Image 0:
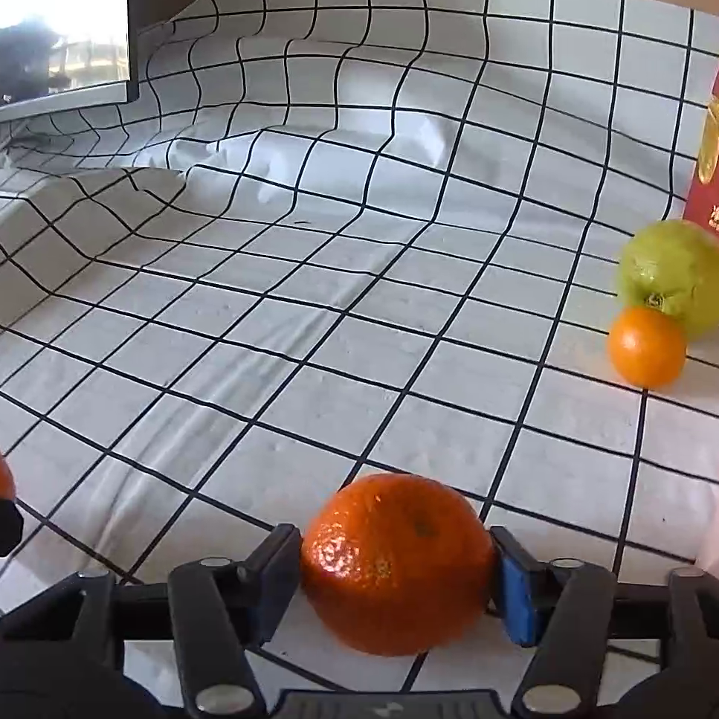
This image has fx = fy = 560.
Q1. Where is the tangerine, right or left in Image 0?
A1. right

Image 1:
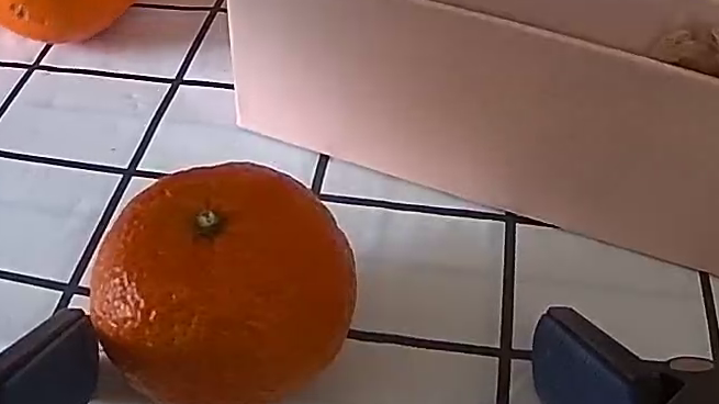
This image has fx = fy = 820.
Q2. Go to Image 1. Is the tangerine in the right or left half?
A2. left

